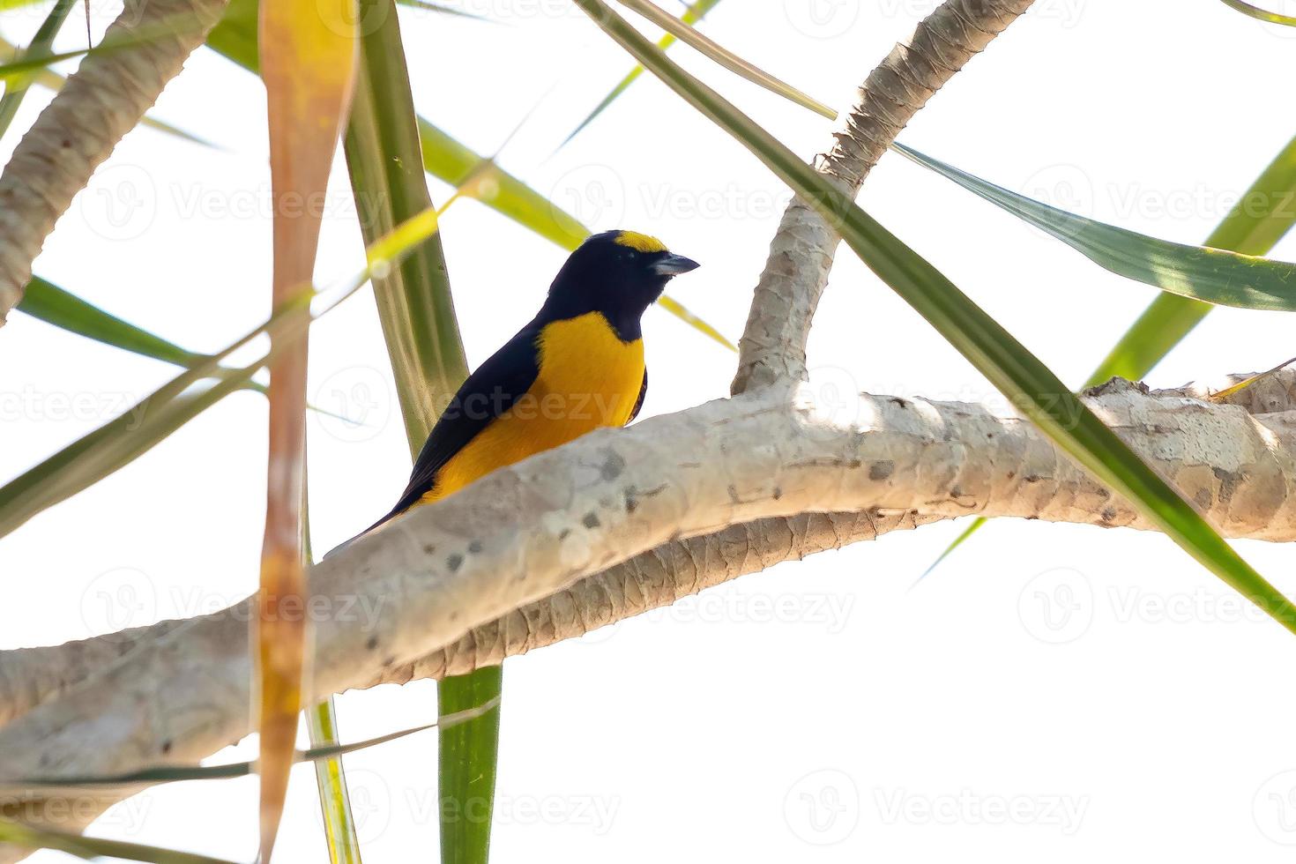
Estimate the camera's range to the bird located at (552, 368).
Around 374 millimetres.
